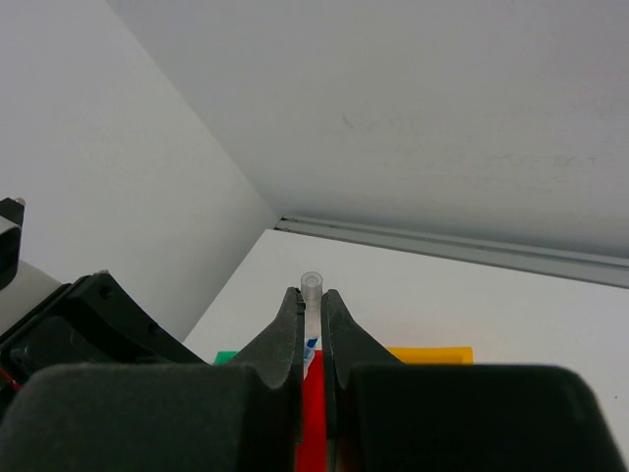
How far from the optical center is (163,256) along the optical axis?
2.669 feet

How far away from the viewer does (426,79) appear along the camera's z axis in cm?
45.6

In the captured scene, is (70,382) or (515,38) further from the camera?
(515,38)

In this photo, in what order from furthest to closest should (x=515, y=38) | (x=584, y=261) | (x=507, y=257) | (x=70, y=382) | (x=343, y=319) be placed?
(x=507, y=257), (x=584, y=261), (x=515, y=38), (x=343, y=319), (x=70, y=382)

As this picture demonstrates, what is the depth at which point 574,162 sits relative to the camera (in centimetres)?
43.1

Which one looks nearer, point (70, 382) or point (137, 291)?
point (70, 382)

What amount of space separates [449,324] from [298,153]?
40.7 cm

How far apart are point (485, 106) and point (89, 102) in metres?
0.647

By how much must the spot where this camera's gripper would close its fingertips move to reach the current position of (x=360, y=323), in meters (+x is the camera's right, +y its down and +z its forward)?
(0.063, 0.103, 0.433)

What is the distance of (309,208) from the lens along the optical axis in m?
0.868

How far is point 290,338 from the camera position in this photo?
9.5cm

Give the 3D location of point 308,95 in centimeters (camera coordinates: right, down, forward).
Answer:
(-1.7, -21.8, 59.0)

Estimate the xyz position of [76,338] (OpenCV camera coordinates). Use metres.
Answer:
(-0.114, 0.047, 0.180)

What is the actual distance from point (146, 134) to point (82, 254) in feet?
0.847

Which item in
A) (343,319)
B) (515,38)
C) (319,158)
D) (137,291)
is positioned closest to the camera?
(343,319)

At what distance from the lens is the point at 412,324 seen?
1.765 feet

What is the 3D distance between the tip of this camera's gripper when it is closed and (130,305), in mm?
118

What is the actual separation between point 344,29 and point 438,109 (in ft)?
0.496

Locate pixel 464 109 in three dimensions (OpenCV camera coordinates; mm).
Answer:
(173, -154, 459)

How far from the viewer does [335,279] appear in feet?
2.183

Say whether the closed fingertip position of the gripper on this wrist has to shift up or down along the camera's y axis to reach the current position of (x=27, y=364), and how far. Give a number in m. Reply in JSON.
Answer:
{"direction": "down", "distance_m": 0.030}

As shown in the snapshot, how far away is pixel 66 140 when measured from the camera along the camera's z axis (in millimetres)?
658

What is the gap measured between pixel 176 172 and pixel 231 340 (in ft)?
1.217

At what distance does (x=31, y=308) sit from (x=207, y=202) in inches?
27.56

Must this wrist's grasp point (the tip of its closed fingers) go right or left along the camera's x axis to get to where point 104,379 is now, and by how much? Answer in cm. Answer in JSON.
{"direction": "left", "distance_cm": 1.7}

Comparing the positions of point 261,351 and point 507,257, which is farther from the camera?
point 507,257

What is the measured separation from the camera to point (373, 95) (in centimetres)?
51.9
